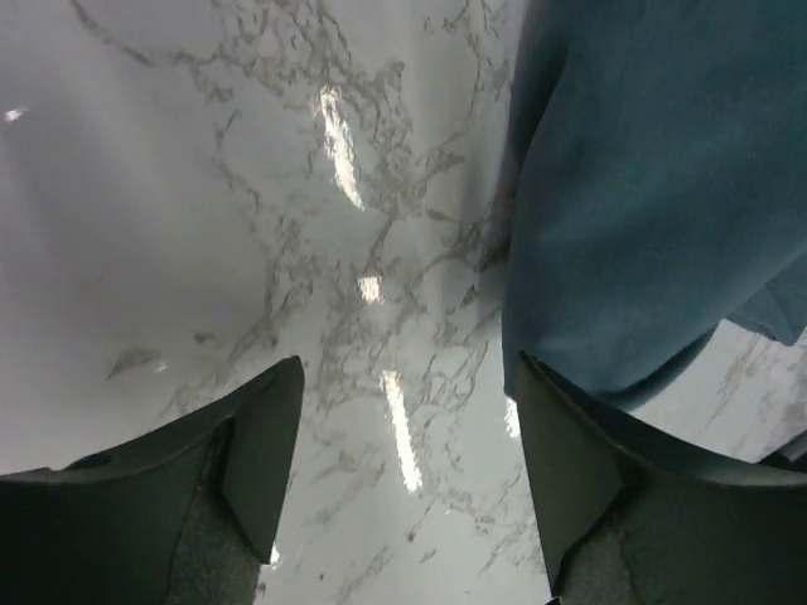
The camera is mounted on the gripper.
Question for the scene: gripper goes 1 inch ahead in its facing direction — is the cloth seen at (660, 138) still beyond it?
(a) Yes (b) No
a
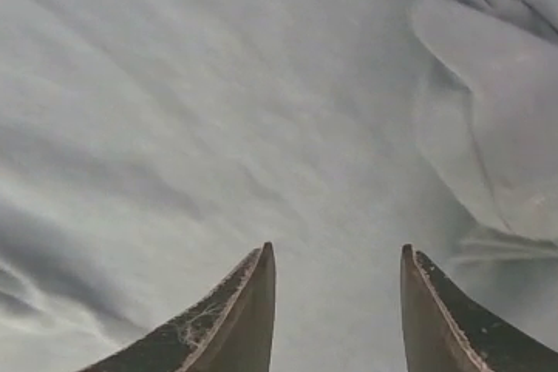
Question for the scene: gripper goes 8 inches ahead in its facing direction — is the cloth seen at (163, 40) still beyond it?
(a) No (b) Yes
a
